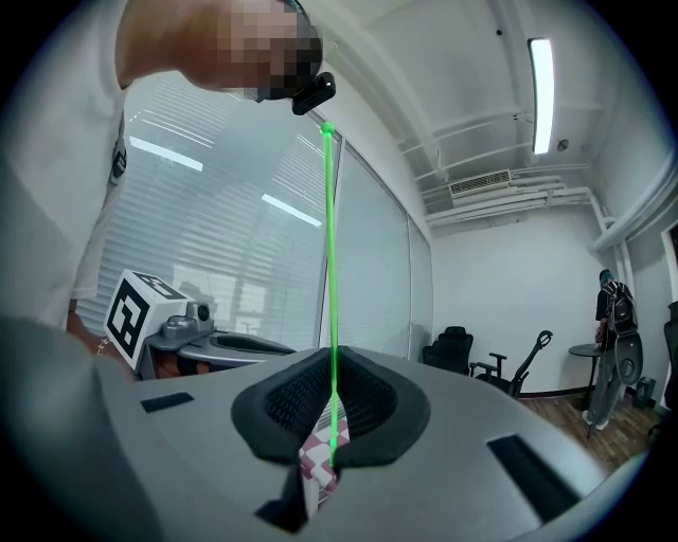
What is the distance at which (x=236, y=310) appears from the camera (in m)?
0.46

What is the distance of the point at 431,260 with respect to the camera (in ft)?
8.05

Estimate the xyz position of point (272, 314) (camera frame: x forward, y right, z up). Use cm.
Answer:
(53.2, -23.3, -17.4)

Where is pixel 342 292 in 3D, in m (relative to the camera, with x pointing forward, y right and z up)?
(0.758, 0.019, -0.129)

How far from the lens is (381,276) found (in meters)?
1.07

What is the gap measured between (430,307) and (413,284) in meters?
0.80

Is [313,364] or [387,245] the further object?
[387,245]

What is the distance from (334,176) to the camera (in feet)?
2.71

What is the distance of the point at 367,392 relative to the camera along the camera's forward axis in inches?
2.67

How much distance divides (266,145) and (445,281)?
2.71 m

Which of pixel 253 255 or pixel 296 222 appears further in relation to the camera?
pixel 296 222

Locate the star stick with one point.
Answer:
(329, 275)

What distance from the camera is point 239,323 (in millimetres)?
456

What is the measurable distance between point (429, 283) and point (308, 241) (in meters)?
2.04

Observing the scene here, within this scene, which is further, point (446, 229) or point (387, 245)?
point (446, 229)

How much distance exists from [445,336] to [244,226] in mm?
2587

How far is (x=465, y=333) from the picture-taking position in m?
1.77

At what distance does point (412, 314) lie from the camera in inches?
56.97
